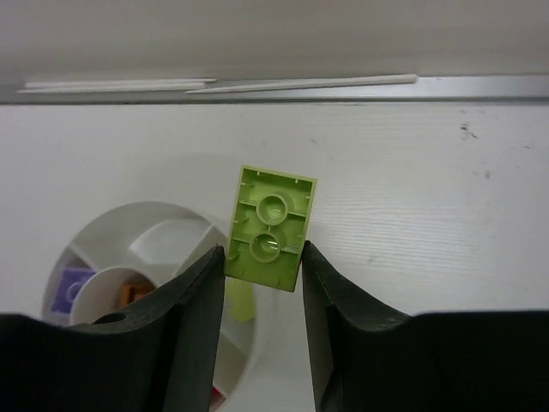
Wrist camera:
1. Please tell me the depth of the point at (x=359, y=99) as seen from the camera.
Somewhere near 313 mm.
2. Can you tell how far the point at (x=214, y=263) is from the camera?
119 mm or so.
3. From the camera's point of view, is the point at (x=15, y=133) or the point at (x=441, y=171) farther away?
The point at (x=15, y=133) is deeper.
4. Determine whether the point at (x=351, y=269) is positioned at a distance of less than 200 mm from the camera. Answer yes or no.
no
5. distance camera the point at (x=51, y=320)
The depth is 223 mm.
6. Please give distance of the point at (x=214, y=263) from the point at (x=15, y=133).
Best guess: 374 mm.
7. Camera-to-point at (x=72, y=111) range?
Close to 357 mm.
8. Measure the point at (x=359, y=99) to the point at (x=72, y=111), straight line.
298 mm or so.
